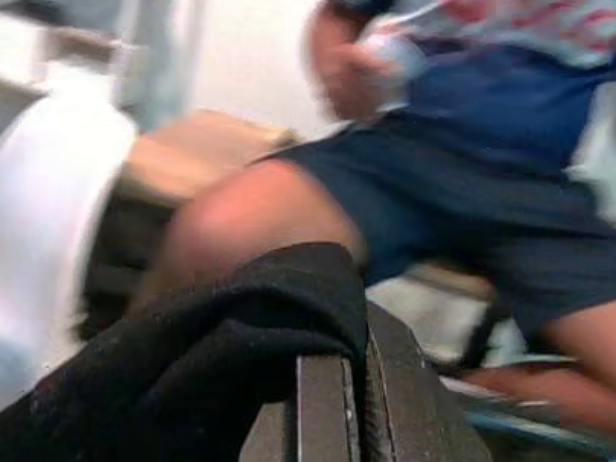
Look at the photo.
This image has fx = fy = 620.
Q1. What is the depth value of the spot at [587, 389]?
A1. 75.8 centimetres

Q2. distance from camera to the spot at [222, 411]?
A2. 8.9 centimetres

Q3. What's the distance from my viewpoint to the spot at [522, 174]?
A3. 85.9 centimetres

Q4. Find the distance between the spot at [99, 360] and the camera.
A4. 10.4 centimetres

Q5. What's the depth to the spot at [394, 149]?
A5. 84.0 centimetres

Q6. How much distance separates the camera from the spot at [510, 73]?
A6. 82.7 centimetres

